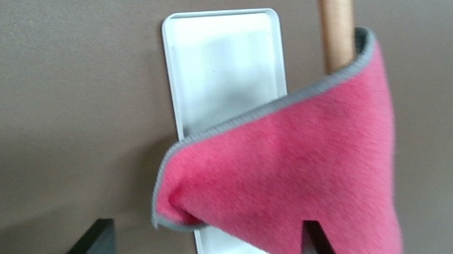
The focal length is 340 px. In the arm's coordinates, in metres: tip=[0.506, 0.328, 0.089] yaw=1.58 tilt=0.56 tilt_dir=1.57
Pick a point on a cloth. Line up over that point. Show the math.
Cloth: pixel (297, 168)
Spot straight below the gripper: (174, 200)
Error right in the image ≈ 0.041 m
Error up in the image ≈ 0.028 m
Image right, in the arm's axes = (cos(yaw), sin(yaw)) = (cos(1.58), sin(1.58)) = (-0.009, 1.000)
Image up, in the arm's axes = (-sin(yaw), cos(yaw)) = (-1.000, -0.009)
Move = error right × image right + error up × image up = 0.041 × (-0.009, 1.000) + 0.028 × (-1.000, -0.009) = (-0.028, 0.041) m
Target = tip + move = (0.506, 0.328) + (-0.028, 0.041) = (0.478, 0.369) m
Distance to move = √((-0.028)² + 0.041²) = 0.050 m
Lined up to begin with (within 0.02 m)? 0.050 ≥ 0.02, so no
